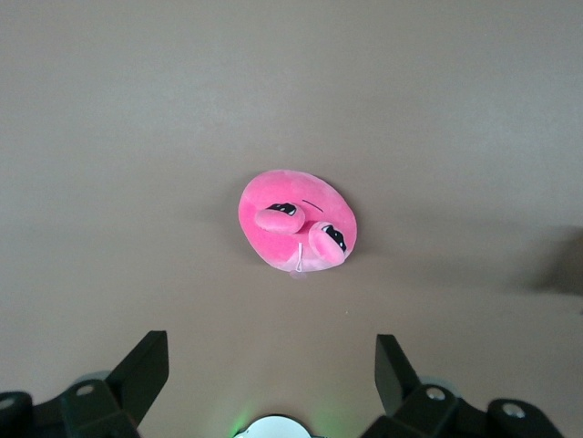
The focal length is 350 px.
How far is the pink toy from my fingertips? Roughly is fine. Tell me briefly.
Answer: 28 centimeters in a straight line.
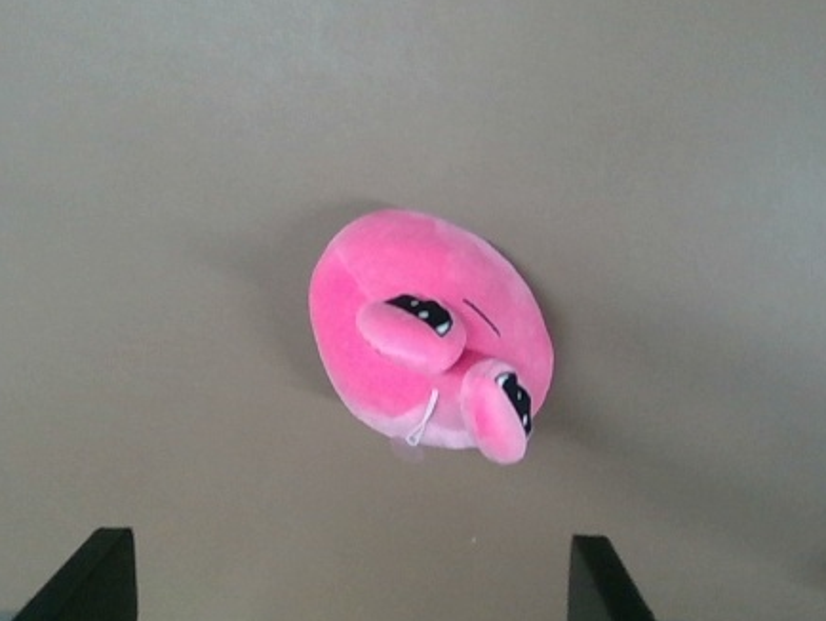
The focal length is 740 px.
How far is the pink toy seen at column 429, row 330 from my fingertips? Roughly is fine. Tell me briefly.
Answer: 25 centimeters in a straight line.
